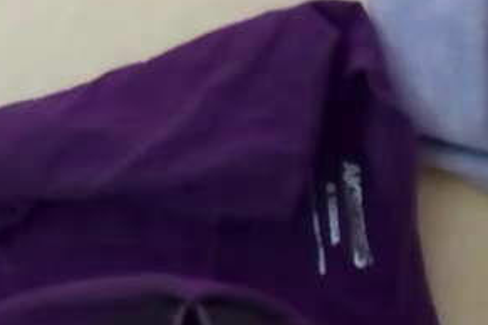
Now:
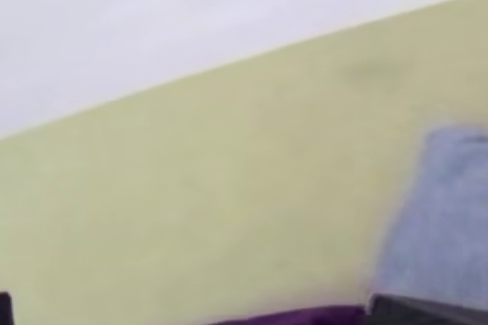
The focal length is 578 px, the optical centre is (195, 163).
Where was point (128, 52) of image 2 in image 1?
out of view
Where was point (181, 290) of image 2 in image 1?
[193, 19]
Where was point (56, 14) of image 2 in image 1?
out of view
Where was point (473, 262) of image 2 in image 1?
out of view
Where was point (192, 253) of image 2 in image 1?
out of view
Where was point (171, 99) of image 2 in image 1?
out of view
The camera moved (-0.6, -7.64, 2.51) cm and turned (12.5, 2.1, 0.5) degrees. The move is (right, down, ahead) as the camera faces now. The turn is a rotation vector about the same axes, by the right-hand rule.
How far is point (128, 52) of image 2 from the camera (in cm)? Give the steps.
In image 1: out of view, so can't triangulate
Depth ≈ 51.5 cm
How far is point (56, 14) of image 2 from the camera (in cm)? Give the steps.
In image 1: out of view, so can't triangulate
Depth ≈ 47.4 cm
